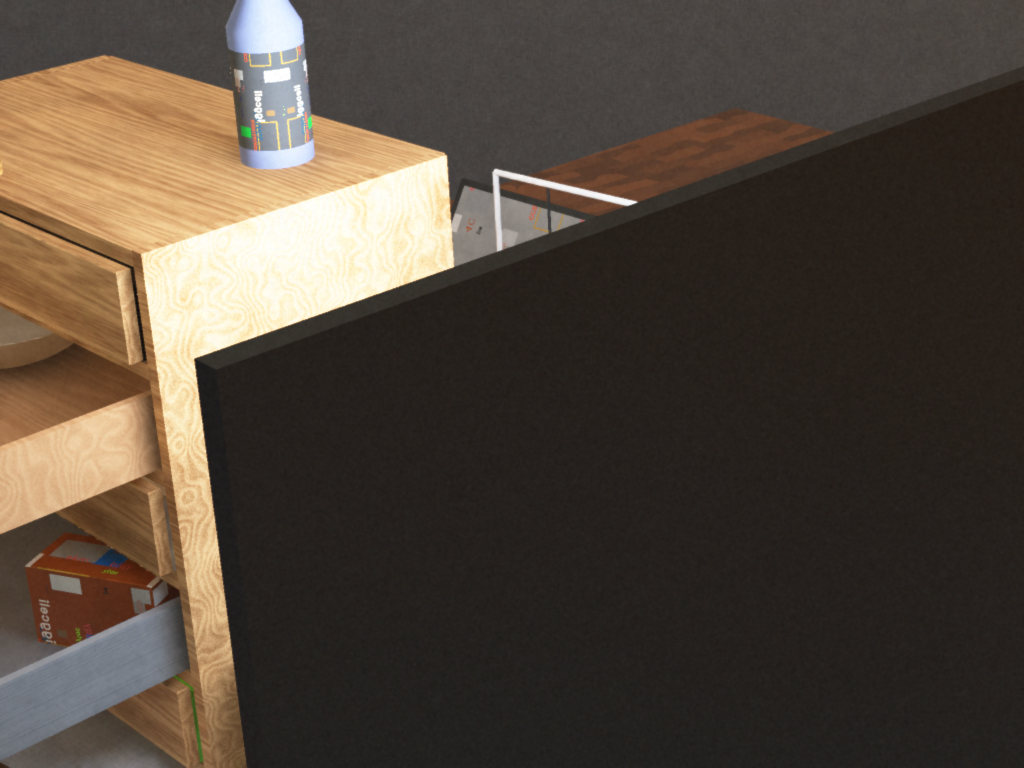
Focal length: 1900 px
How far does the spot at (127,371) lie from the point of view of this shot? [m]
1.6 meters
Taking depth into account, what's the distance between the spot at (95,435) and the spot at (952,661)? [m]
0.7 meters
How much more distant from the viewpoint is the spot at (54,122) than the spot at (95,435)? [m]
0.3 meters
